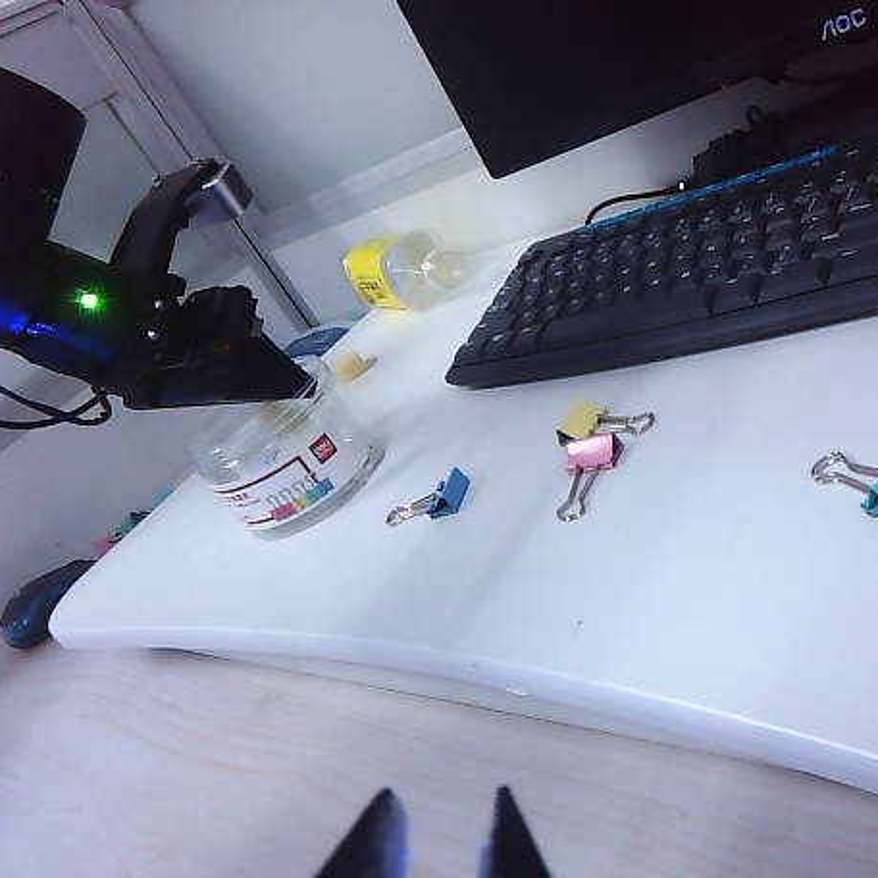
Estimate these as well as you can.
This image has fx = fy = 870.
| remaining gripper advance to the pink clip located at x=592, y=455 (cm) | 28.1 |
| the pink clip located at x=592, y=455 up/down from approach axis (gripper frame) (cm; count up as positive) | -12.6 |
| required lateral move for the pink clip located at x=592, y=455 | right |
